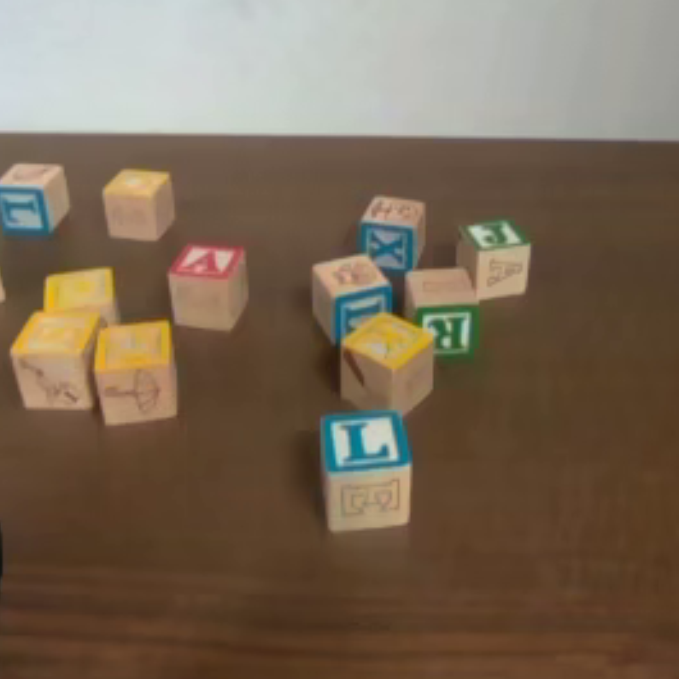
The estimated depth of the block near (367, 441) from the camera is 30.4 centimetres.
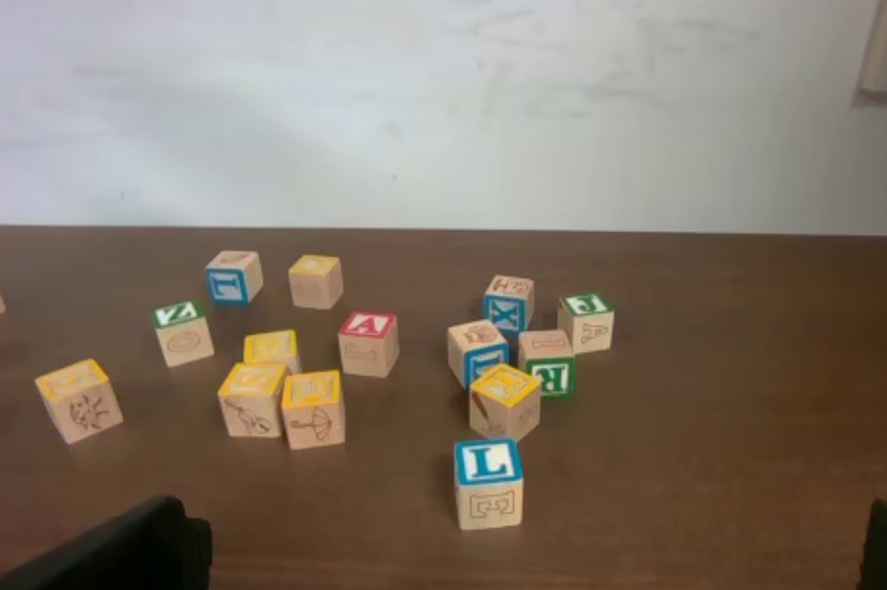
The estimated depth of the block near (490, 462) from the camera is 30.3 centimetres.
